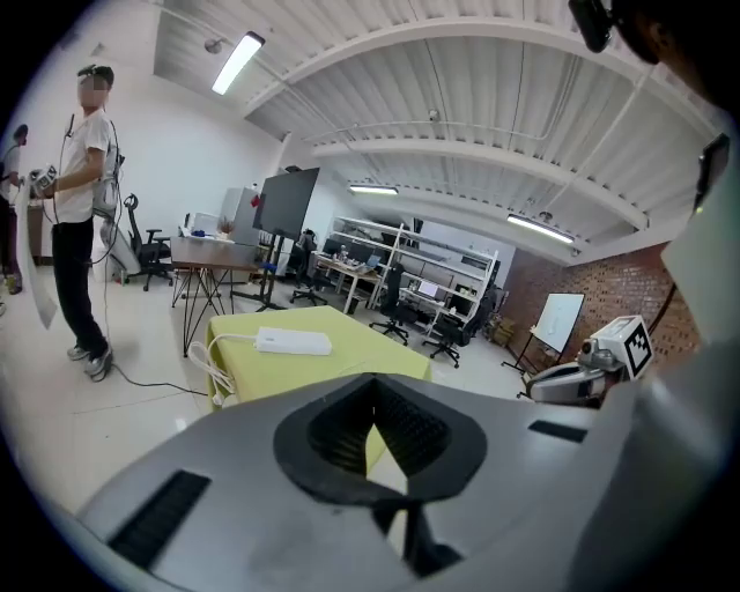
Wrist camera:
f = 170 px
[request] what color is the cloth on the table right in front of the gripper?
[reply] It's yellow-green.
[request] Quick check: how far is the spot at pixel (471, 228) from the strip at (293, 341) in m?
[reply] 4.07
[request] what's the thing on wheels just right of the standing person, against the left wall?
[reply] a black office chair
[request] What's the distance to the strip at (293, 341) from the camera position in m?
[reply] 0.47
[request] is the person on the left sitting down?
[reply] no, standing
